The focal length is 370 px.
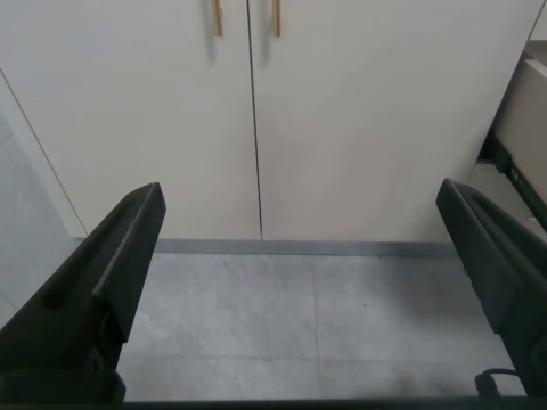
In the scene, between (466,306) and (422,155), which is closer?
(422,155)

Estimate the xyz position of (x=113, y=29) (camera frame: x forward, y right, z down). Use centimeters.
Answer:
(53.7, -23.2, -25.4)

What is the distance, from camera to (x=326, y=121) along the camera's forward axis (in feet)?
2.096

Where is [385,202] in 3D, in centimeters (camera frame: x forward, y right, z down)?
(76.7, 23.0, -0.6)

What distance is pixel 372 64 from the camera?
56.8 cm

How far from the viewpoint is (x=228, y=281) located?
36.02 inches

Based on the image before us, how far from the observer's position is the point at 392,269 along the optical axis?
0.933m

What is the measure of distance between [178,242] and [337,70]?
592mm

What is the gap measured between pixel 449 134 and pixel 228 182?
1.362ft

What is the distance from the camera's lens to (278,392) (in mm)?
707

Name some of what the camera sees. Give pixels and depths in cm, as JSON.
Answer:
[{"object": "floor tiles", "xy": [290, 325], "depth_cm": 82.1}, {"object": "cabinet doors", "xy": [254, 115], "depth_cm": 63.3}]

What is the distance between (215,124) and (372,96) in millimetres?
265

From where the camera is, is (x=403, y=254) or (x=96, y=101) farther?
(x=403, y=254)

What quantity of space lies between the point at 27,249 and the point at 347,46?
0.676 meters

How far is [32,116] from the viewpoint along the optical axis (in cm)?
63.7

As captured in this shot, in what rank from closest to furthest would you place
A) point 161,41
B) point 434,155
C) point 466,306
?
point 161,41 → point 434,155 → point 466,306

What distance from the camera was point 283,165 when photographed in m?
0.706

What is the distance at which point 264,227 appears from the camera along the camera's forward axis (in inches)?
32.62
